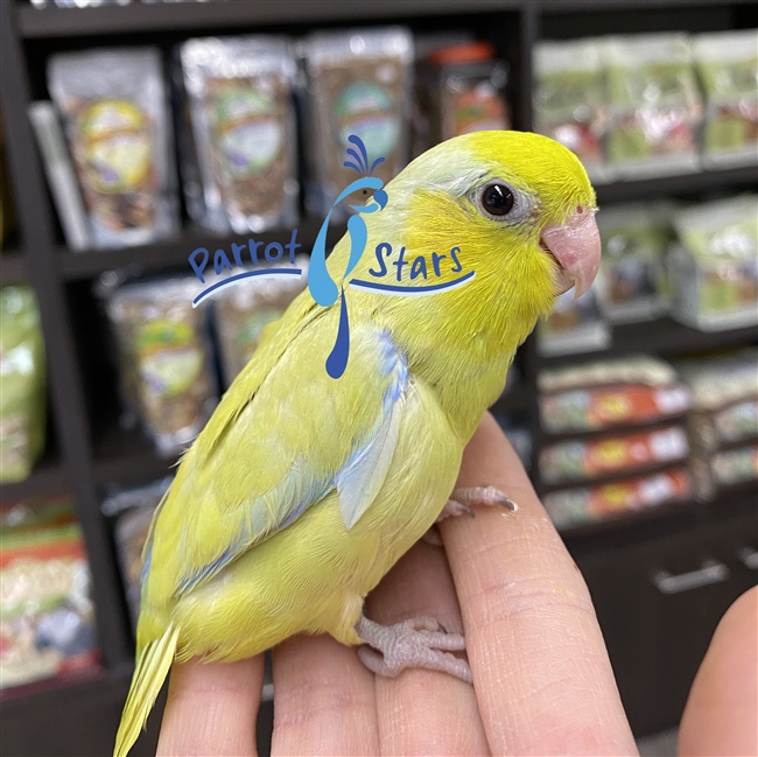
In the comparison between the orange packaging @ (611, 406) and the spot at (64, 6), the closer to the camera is the spot at (64, 6).
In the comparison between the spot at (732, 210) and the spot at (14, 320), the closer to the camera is the spot at (14, 320).
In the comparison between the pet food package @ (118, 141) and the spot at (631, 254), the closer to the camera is the pet food package @ (118, 141).
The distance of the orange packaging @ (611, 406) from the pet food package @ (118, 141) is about 774 mm.
